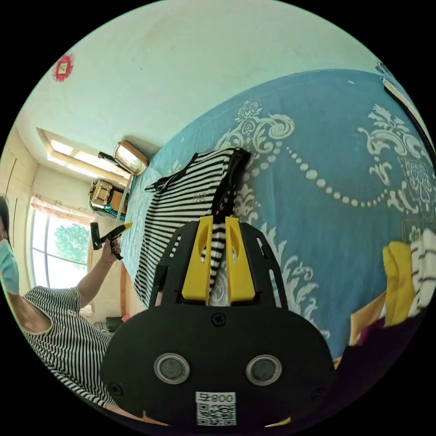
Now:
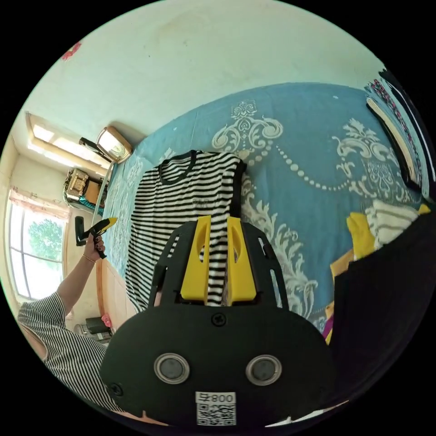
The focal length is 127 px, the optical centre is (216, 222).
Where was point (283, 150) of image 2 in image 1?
[295, 152]
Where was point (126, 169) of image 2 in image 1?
[143, 181]
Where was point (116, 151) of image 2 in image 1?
[134, 164]
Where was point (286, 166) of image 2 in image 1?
[300, 174]
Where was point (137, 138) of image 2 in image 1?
[152, 150]
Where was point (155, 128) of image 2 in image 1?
[166, 140]
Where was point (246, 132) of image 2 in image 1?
[251, 135]
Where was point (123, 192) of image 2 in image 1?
[139, 204]
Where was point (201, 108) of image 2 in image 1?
[206, 115]
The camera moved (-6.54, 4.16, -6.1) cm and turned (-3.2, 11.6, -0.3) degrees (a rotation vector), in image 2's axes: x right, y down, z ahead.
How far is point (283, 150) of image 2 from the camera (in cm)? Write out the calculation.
Same point in image 1: (295, 152)
Lens distortion: too large to triangulate
Depth ≈ 29.5 cm
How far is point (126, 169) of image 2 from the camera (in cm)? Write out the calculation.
Same point in image 1: (143, 181)
Lens distortion: too large to triangulate
Depth ≈ 91.5 cm
